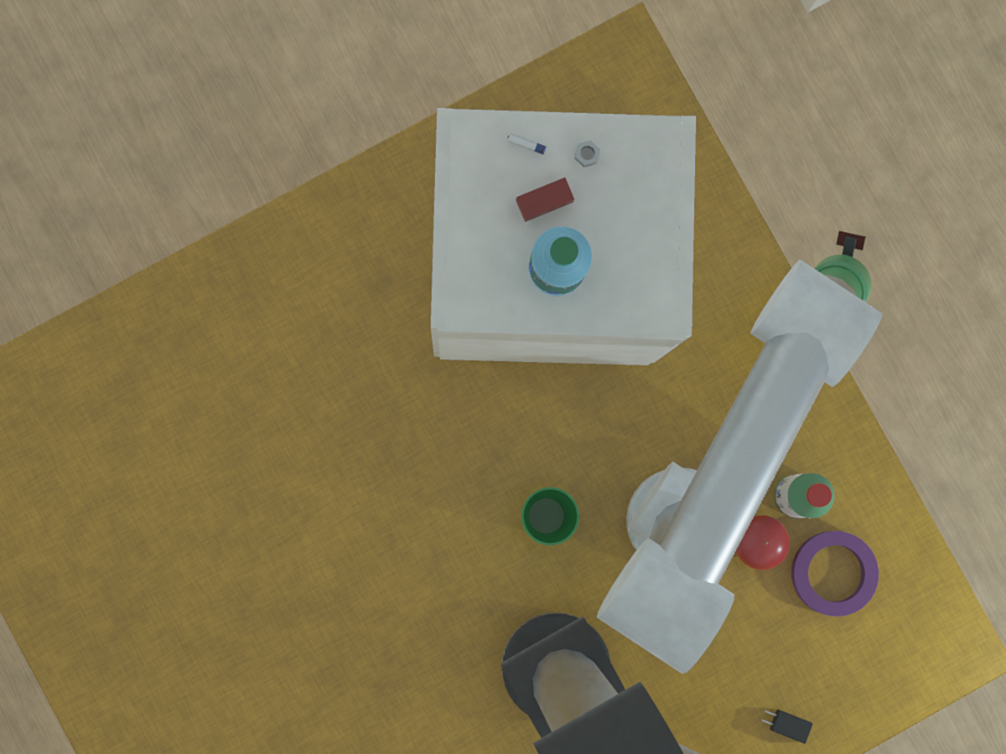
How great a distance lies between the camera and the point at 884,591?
2537mm

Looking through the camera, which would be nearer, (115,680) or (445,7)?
(115,680)

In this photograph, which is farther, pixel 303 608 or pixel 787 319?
pixel 303 608

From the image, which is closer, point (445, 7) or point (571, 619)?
point (571, 619)

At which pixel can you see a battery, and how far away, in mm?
(526, 143), 2147 mm

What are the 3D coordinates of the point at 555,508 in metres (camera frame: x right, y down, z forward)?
(0.070, 0.175, 2.529)

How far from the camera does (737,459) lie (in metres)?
2.15

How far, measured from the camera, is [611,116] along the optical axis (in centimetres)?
216.3

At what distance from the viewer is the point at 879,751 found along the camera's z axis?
3.26m

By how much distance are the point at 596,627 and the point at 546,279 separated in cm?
65.4

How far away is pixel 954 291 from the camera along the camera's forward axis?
10.892ft

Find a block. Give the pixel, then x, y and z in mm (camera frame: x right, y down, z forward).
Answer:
[545,199], at (48, -200, 2130)

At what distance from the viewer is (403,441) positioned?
2.53 meters

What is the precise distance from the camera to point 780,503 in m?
2.50

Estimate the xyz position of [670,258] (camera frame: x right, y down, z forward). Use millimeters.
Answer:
(190, -135, 2153)

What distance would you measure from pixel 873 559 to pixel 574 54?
79.1 cm

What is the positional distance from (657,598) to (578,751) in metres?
0.35

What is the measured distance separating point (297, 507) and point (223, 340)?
0.24 metres

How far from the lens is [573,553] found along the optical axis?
8.299 feet
